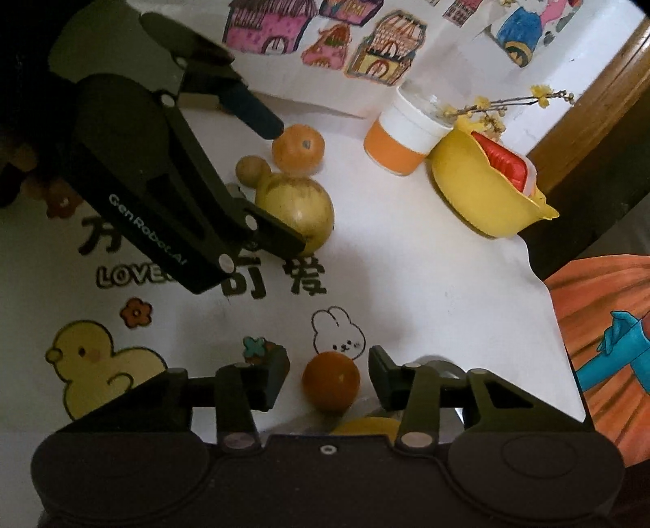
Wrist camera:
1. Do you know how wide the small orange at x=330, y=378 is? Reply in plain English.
About 3.2cm.
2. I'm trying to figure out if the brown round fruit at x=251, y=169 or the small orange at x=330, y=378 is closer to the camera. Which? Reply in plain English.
The small orange is closer to the camera.
